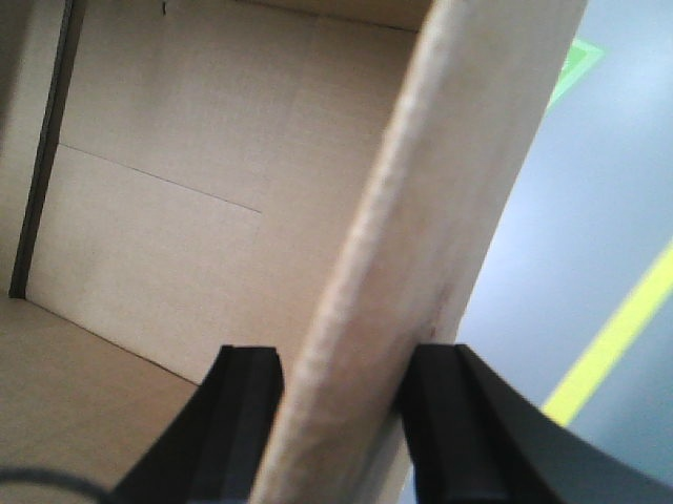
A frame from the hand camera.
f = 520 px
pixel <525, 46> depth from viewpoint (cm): 11.6
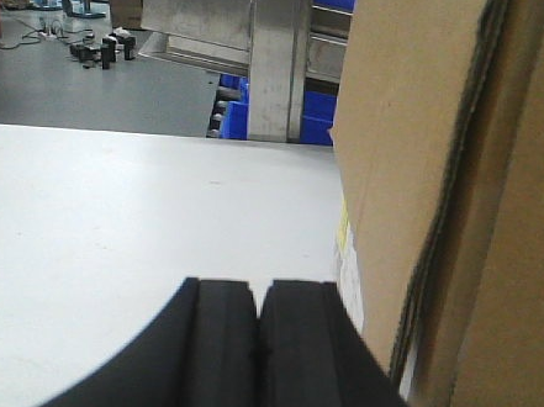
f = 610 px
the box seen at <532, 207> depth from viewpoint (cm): 15.4
